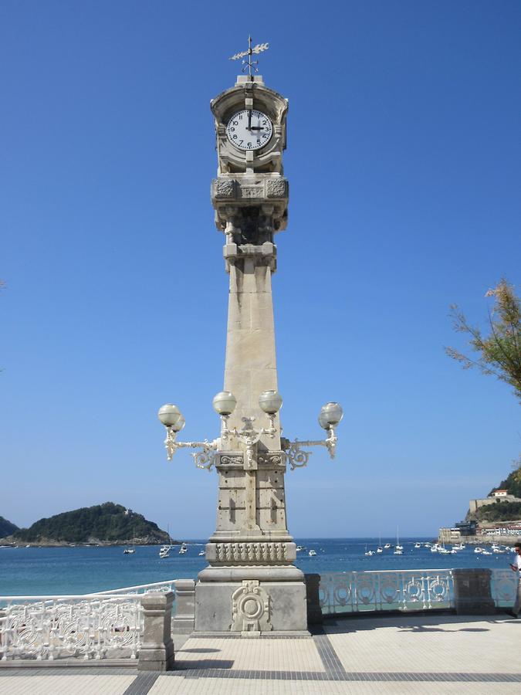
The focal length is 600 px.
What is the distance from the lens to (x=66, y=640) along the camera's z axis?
300 inches

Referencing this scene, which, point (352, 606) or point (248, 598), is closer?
point (248, 598)

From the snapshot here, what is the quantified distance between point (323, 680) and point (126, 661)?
8.13 feet

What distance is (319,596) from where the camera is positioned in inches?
460

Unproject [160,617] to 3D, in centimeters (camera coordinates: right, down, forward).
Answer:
(-123, 331, 736)

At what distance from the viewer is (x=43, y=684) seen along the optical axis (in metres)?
6.72

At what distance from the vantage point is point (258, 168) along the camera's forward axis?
12508 millimetres

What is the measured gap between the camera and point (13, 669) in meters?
7.39

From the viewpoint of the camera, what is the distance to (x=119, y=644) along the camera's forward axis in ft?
25.2

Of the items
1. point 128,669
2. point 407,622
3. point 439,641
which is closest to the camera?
point 128,669

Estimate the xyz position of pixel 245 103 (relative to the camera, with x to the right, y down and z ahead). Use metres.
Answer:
(-0.31, -5.08, 12.53)

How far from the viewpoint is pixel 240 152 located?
12492 millimetres

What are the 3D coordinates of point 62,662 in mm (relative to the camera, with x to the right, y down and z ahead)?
(-2461, 3928, 7477)

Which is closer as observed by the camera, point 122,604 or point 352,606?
point 122,604

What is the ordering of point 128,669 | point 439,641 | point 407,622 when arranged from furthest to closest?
point 407,622 → point 439,641 → point 128,669

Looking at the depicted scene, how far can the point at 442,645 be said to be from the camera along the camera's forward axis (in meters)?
8.76

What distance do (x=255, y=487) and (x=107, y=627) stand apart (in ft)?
11.8

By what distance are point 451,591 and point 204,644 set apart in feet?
18.4

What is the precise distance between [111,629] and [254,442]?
12.5 feet

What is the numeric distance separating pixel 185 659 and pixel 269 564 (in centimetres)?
258

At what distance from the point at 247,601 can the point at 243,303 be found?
534 cm

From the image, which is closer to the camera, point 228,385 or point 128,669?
point 128,669

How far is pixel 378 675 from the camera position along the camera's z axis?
7105 millimetres
